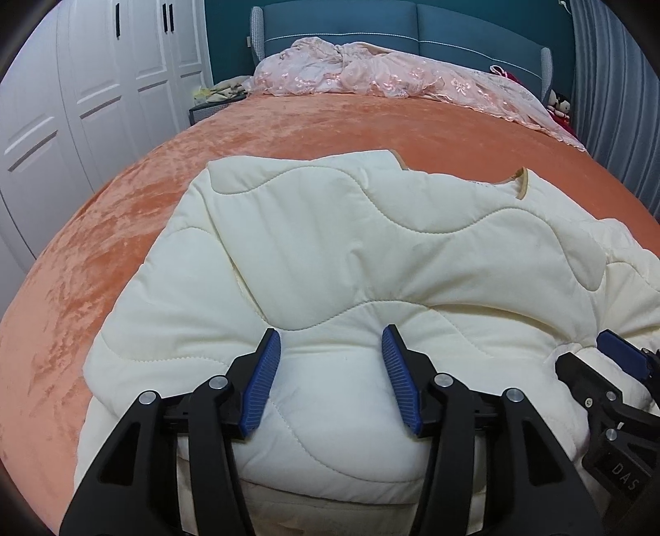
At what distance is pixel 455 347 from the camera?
103mm

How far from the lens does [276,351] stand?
0.341ft

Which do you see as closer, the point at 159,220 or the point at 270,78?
the point at 159,220

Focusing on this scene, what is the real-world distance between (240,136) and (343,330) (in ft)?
1.49

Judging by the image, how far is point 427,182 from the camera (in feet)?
0.41

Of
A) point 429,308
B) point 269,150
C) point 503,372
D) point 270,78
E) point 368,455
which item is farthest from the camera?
point 270,78

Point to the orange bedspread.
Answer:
(123,231)

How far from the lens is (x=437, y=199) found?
0.396 feet

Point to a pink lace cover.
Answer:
(392, 78)

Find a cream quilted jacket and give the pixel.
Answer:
(350, 255)

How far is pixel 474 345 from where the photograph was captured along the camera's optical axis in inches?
4.03

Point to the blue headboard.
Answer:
(412, 25)

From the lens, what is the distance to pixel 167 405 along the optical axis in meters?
0.06

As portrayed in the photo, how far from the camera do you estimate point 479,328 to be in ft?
0.35

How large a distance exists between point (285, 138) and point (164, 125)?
4.015ft

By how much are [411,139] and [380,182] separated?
0.32 meters

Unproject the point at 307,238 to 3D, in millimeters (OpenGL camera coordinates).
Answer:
(-12, 16, -130)

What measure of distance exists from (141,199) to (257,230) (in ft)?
0.85

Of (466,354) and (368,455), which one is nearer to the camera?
(368,455)

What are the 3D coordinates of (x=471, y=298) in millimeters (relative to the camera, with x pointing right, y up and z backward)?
(69, -14, -111)

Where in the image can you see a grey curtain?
[619,82]

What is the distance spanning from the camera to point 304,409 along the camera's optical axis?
0.08 meters
